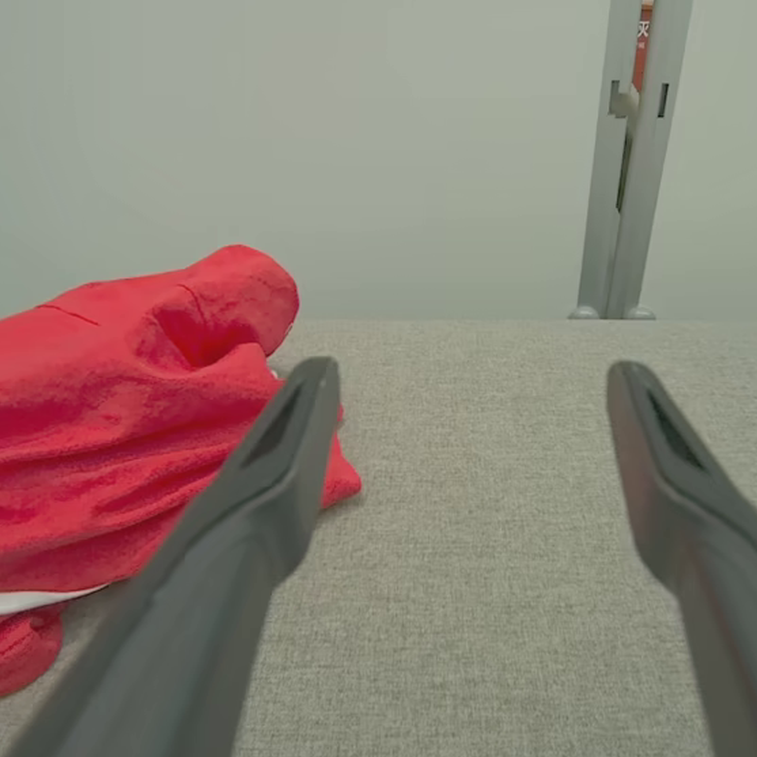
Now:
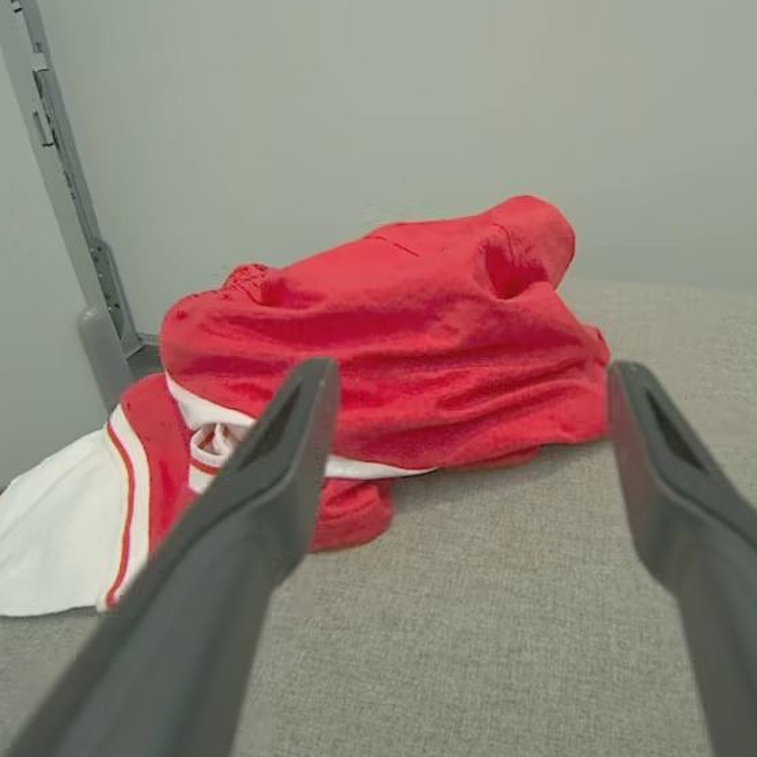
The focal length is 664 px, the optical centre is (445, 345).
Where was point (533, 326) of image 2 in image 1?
[221, 400]
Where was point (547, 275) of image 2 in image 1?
[256, 333]
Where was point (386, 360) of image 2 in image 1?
[29, 465]
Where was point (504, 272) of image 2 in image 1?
[196, 337]
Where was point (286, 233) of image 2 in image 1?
[33, 285]
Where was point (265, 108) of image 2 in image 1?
out of view
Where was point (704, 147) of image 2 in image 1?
[467, 174]
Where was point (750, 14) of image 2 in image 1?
[493, 43]
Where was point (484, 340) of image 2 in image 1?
[157, 424]
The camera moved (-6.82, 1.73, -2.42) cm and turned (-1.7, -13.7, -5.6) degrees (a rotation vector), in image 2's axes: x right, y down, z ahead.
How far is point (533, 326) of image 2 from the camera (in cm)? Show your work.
Same point in image 1: (221, 400)
Lens distortion: small
Corrected for the turn = (221, 400) rotated by (1.7, 13.7, 5.6) degrees = (385, 364)
Parallax in x = 385 - 533 = -148 px
Pixels from centre = 385 - 445 = -60 px
Depth = (focal length * move right - pixels from centre * move ahead) / parallax = (664 * (-6.82) - (-60) * (-2.42)) / (-148) = (-4528.48 - 145.2) / (-148) = -4673.68 / (-148) = 31.6 cm
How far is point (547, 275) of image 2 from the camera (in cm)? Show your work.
Same point in image 1: (256, 333)
Lens distortion: small
Corrected for the turn = (256, 333) rotated by (1.7, 13.7, 5.6) degrees = (422, 304)
Parallax in x = 422 - 547 = -125 px
Pixels from centre = 422 - 445 = -23 px
Depth = (focal length * move right - pixels from centre * move ahead) / parallax = (664 * (-6.82) - (-23) * (-2.42)) / (-125) = (-4528.48 - 55.66) / (-125) = -4584.14 / (-125) = 36.7 cm
